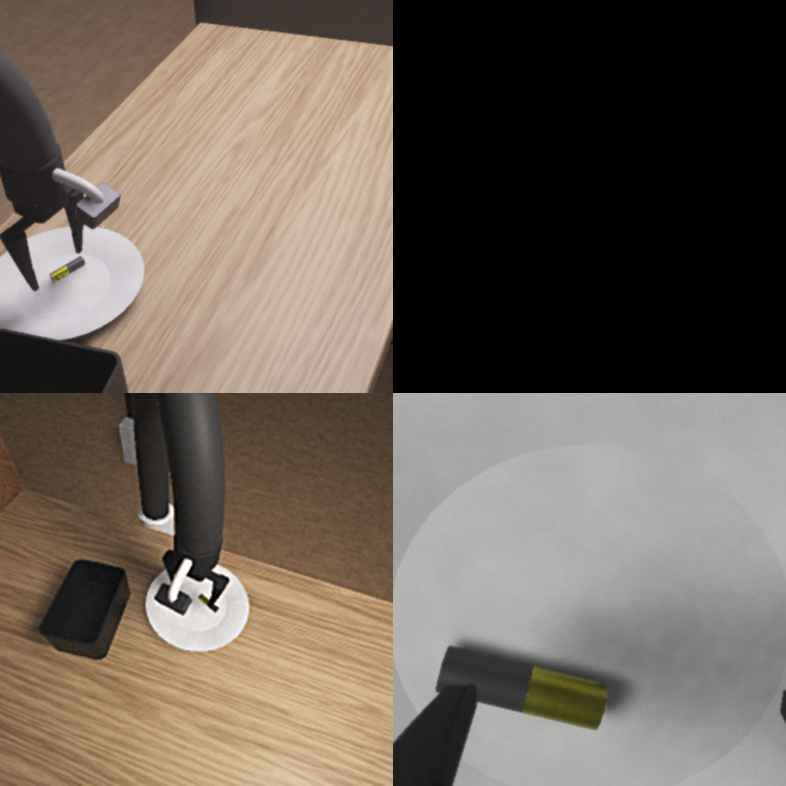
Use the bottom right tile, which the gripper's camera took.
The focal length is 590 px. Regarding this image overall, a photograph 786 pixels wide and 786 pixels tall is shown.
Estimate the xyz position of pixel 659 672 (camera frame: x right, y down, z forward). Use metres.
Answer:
(0.022, 0.026, 0.188)

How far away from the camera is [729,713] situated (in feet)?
0.638

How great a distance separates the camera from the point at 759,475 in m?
0.158

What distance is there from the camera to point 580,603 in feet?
0.583

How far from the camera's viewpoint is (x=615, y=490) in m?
0.163

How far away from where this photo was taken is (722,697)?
0.629ft

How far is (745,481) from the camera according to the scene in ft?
0.524

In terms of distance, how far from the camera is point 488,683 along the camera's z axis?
173mm

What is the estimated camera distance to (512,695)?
0.572 feet

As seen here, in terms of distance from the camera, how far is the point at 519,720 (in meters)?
0.196
